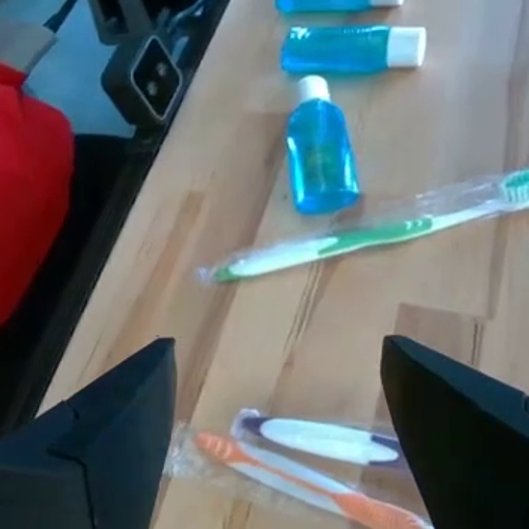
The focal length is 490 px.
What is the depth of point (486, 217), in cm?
25.1
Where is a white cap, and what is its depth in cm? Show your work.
Location: (406, 36)
Edge pixels: (388, 47), (426, 47)
Span in the image = 426 - 388 = 38 px
Real span ≈ 2.2 cm
Depth = focal length · real span / span in the image = 490 · 2.2 / 38 = 28.4 cm
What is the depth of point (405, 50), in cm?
29.9
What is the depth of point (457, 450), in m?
0.077
